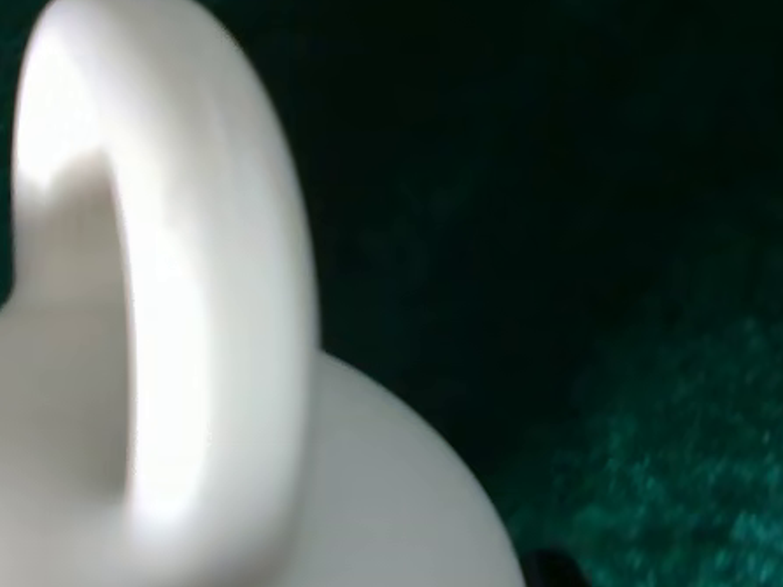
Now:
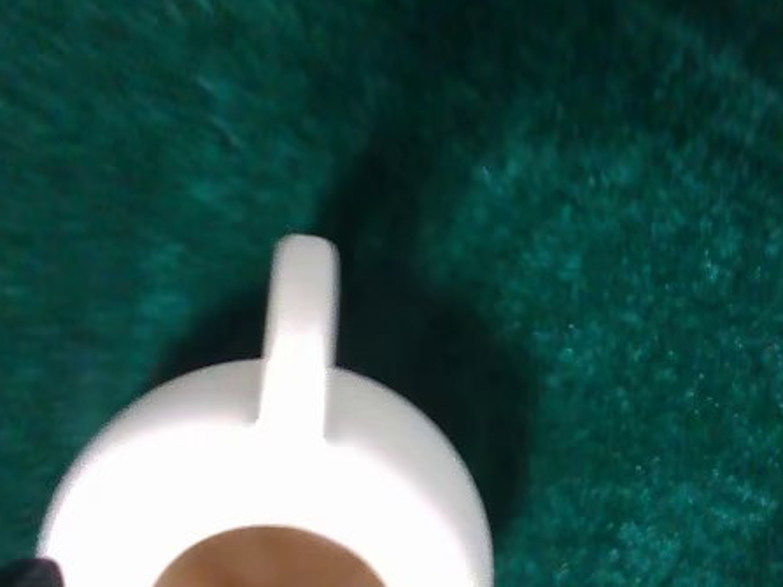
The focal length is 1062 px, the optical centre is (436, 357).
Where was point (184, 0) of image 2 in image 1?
out of view
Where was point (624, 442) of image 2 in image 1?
[748, 398]
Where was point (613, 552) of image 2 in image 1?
[722, 552]
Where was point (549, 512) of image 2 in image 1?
[632, 498]
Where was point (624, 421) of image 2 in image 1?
[750, 367]
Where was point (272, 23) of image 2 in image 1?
out of view
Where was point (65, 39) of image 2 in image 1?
out of view
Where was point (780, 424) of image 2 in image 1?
out of view
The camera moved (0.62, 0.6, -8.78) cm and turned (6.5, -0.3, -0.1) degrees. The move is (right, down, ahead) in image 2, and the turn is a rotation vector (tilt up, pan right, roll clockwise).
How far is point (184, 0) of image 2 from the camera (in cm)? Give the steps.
Same point in image 1: out of view, so can't triangulate
Depth ≈ 22.2 cm
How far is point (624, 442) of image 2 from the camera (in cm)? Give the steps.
Same point in image 1: (748, 398)
Lens distortion: small
Corrected for the turn = (748, 398) rotated by (-6.5, 0.3, 0.1) degrees = (757, 520)
Disparity in x = 757 − 624 = 133 px
Pixels from centre = 757 − 436 = 321 px
Depth = (focal length × move right − pixels from centre × move ahead) / disparity = (1062 × 0.62 − 321 × (-8.78)) / 133 = (658.44 − (-2818.38)) / 133 = 3476.82 / 133 = 26.1 cm
